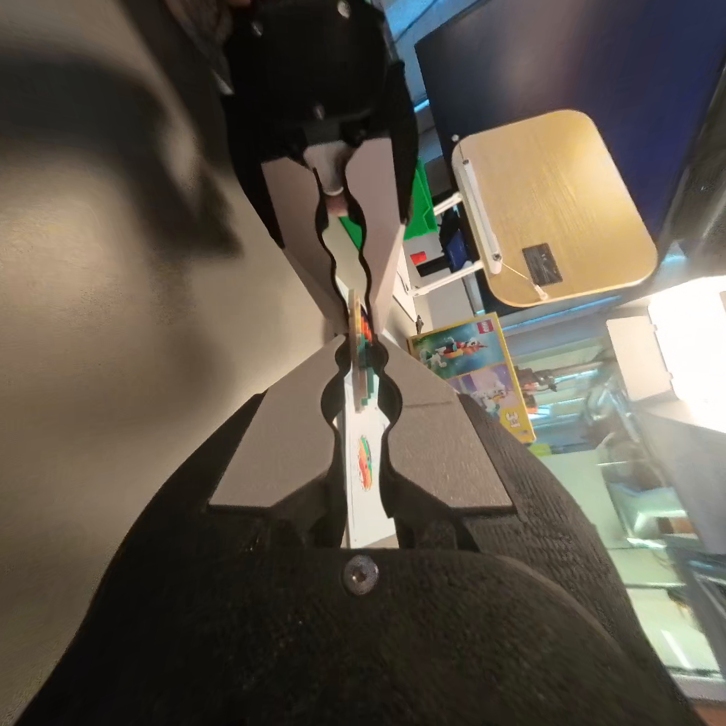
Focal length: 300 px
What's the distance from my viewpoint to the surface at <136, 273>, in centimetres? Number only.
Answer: 12.8
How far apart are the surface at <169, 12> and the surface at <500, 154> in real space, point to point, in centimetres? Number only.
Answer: 51.6
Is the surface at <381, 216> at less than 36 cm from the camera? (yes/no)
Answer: Yes
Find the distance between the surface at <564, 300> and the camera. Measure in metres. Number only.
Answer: 4.463
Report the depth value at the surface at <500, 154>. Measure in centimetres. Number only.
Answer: 53.1
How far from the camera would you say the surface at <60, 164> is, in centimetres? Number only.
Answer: 11.3
